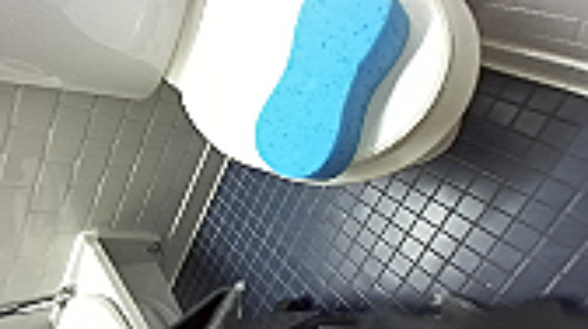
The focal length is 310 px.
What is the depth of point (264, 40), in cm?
49.5
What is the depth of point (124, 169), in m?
0.950
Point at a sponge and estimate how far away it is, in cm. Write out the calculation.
Pixel: (327, 89)
Edges: (288, 68), (370, 100)
Size in the image = sqrt((370 - 288)**2 + (100 - 68)**2) = 88 px
Actual size ~ 10.0 cm
Distance from the camera = focal length * actual size / size in the image = 310 * 10.0 / 88 = 35.2 cm
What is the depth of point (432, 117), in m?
0.338
